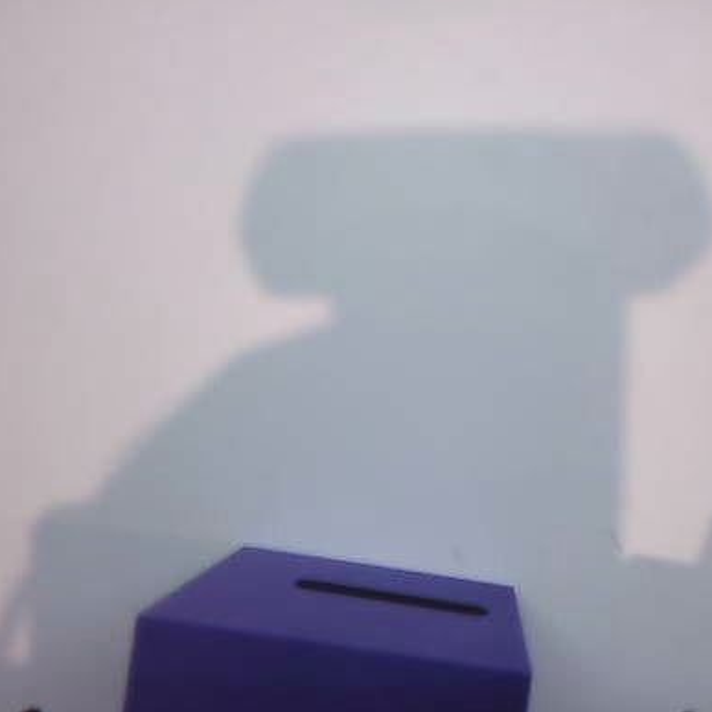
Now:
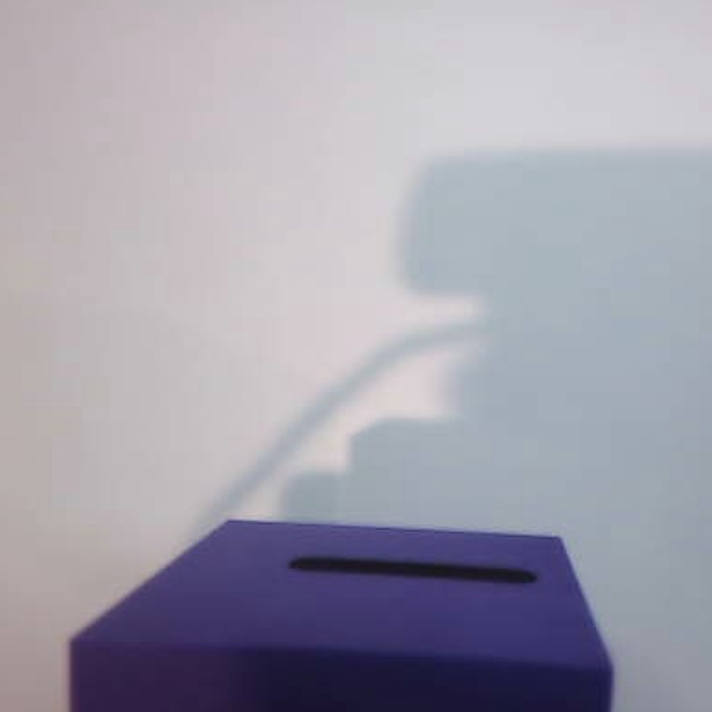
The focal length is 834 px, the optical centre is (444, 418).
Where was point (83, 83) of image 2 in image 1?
out of view
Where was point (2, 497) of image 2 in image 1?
out of view
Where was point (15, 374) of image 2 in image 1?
out of view
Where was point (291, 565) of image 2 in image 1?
on the gripper
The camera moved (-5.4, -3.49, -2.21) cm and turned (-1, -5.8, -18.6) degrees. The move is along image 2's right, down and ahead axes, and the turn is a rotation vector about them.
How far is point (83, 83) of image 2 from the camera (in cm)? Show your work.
In image 1: out of view, so can't triangulate
Depth ≈ 19.1 cm
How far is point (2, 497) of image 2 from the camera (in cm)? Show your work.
In image 1: out of view, so can't triangulate
Depth ≈ 20.0 cm
